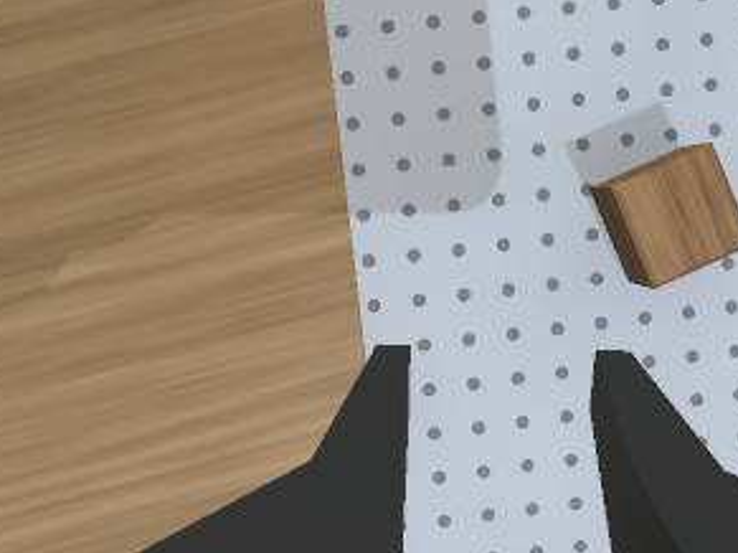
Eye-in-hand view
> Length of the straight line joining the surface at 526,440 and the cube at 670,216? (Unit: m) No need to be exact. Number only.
0.06
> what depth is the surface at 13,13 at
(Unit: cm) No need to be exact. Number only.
26
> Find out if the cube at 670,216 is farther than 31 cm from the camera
Nope
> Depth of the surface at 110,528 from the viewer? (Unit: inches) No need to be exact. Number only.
11
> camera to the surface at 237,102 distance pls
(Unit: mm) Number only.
264
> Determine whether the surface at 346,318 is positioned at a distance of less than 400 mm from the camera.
Yep
